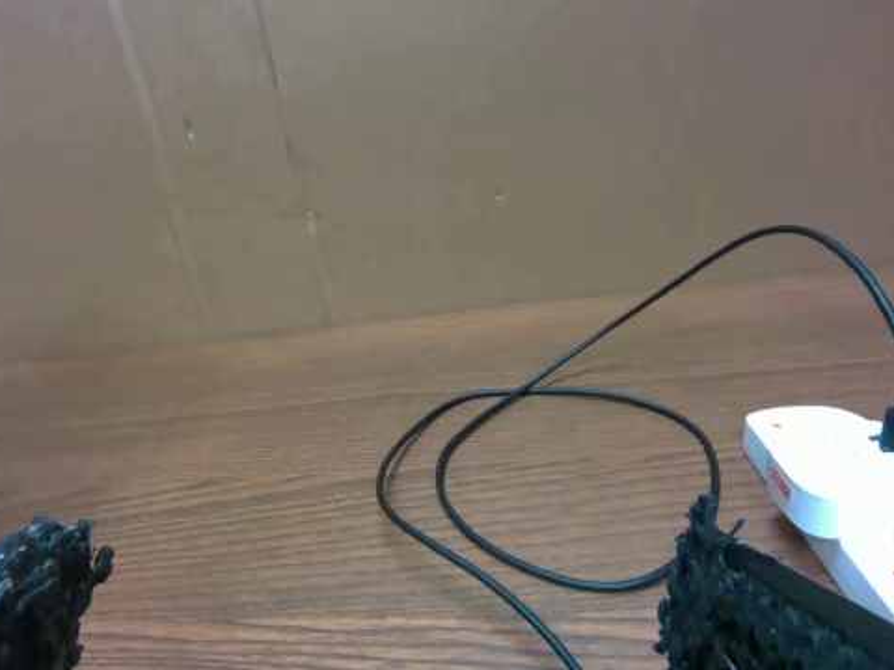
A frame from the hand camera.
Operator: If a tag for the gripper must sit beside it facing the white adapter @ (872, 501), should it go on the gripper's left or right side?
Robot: right
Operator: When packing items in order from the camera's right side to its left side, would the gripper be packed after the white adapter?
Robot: yes
